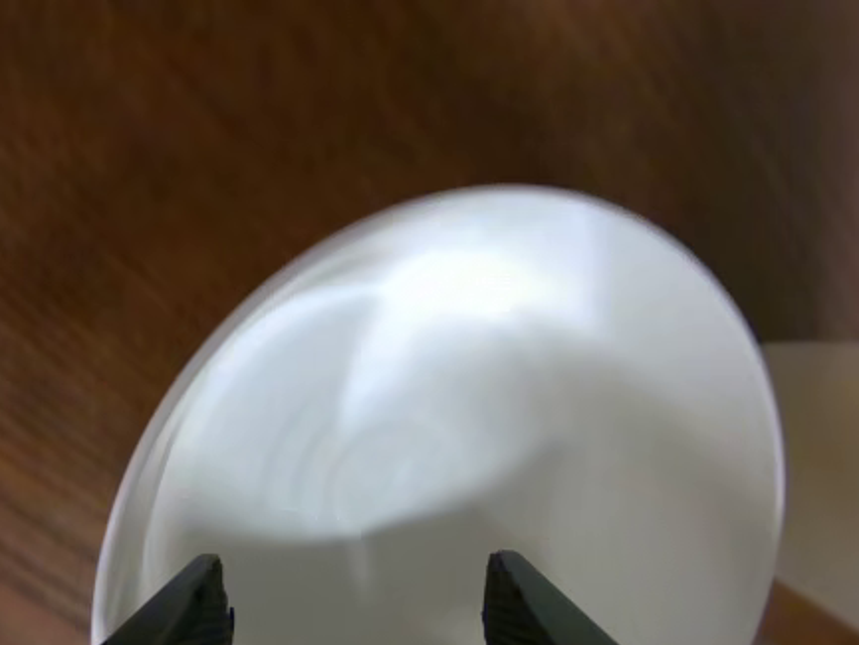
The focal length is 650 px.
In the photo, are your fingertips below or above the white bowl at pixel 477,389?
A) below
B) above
A)
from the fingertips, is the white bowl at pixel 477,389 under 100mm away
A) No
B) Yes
B)
